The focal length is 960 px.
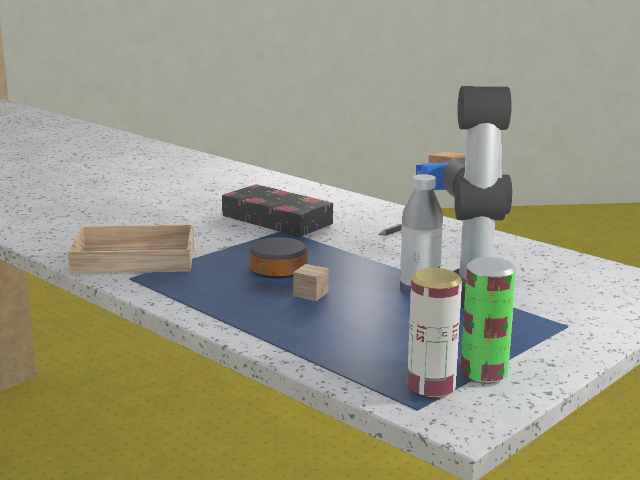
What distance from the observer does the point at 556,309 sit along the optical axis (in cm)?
127.2

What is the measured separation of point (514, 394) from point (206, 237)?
0.65m

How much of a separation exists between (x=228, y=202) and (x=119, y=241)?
21.4 cm

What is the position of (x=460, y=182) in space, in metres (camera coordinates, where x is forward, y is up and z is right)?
(1.233, 0.074, 0.180)

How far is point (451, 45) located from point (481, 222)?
3141mm

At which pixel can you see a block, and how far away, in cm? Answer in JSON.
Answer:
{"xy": [310, 282], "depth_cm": 128.5}

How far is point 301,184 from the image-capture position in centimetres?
182.7

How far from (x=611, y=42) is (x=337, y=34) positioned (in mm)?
1242

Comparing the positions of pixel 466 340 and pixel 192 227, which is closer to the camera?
pixel 466 340

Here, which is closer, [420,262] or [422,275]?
[422,275]

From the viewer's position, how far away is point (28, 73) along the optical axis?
4.08 m

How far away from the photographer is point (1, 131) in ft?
7.32

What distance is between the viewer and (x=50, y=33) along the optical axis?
404.0 cm

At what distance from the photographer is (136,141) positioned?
84.47 inches

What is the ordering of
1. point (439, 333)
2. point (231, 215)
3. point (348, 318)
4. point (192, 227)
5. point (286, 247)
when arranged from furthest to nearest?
point (231, 215), point (192, 227), point (286, 247), point (348, 318), point (439, 333)

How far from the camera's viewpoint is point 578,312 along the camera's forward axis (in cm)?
126.4

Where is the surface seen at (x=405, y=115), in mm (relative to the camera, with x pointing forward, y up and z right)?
(4325, 560, 385)

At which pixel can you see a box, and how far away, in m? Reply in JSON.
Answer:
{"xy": [277, 210], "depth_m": 1.549}

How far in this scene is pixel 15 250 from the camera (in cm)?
147.4
